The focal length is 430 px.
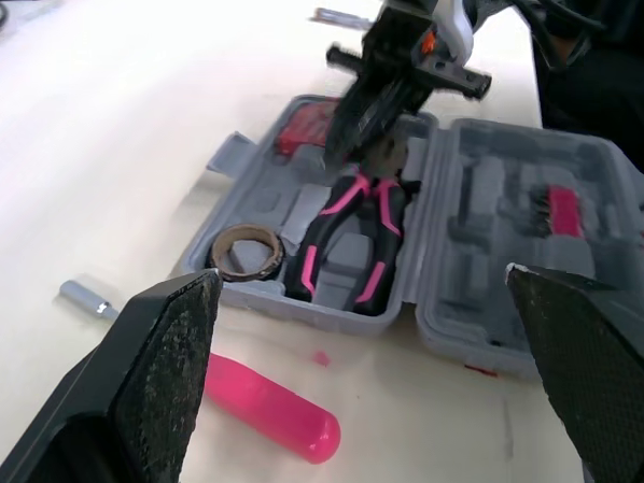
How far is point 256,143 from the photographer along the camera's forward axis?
315 millimetres

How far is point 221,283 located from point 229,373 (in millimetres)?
102

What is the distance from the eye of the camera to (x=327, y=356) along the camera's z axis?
204mm

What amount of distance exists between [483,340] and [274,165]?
0.568ft

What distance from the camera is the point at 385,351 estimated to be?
20.6 cm

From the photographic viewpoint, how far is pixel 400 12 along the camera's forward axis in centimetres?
22.9

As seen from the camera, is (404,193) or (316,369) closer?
(316,369)

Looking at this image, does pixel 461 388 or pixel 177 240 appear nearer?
pixel 461 388

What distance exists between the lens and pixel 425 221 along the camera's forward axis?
0.24 metres

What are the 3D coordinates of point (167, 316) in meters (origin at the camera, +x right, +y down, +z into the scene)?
(-0.025, 0.012, 0.071)

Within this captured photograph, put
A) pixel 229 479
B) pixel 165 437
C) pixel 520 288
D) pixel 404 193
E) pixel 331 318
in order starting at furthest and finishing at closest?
1. pixel 404 193
2. pixel 331 318
3. pixel 229 479
4. pixel 520 288
5. pixel 165 437

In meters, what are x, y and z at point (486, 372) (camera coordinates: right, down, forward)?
(0.077, 0.062, 0.199)

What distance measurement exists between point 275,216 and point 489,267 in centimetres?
12.5

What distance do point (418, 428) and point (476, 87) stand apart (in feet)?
0.59

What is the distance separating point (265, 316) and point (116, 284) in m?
0.08

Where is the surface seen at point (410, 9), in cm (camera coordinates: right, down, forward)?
(4.8, -12.5, 22.6)

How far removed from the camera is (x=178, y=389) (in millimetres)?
74

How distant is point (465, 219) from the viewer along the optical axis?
0.25 metres

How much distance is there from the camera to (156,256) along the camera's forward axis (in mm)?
241

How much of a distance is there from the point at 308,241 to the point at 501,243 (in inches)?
4.33

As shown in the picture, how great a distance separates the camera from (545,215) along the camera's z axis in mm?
254

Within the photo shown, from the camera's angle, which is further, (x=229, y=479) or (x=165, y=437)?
(x=229, y=479)

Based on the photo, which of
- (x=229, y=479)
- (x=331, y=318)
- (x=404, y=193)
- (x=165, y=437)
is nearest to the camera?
(x=165, y=437)
